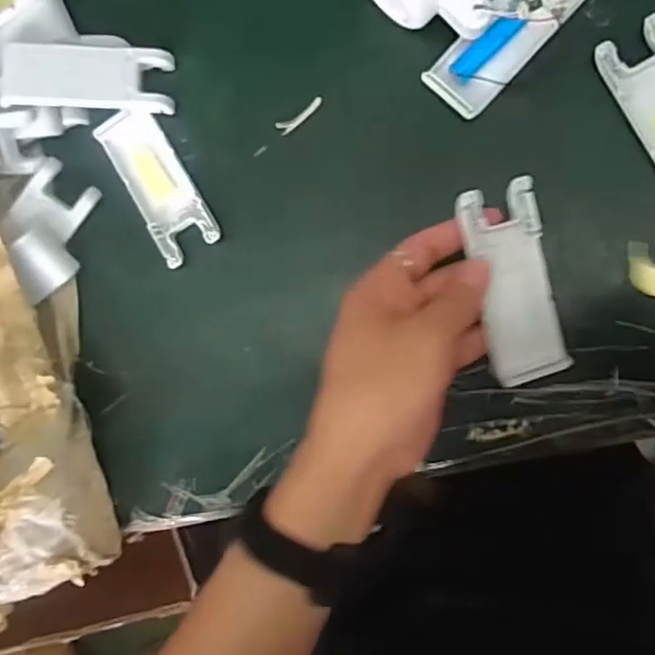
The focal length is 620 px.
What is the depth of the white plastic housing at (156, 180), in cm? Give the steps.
Edge pixels: (101, 123), (182, 265)
Physical size ≈ 10.3 cm
Size in pixels = sqrt((182 - 101)^2 + (265 - 123)^2) = 163 px
Distance from the camera = focal length * physical size / size in pixels = 620 * 10.3 / 163 = 39.2 cm
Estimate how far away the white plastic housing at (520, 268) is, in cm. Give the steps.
Edge pixels: (476, 189), (523, 384)
Physical size ≈ 10.7 cm
Size in pixels = sqrt((523 - 476)^2 + (384 - 189)^2) = 201 px
Distance from the camera = focal length * physical size / size in pixels = 620 * 10.7 / 201 = 33.0 cm
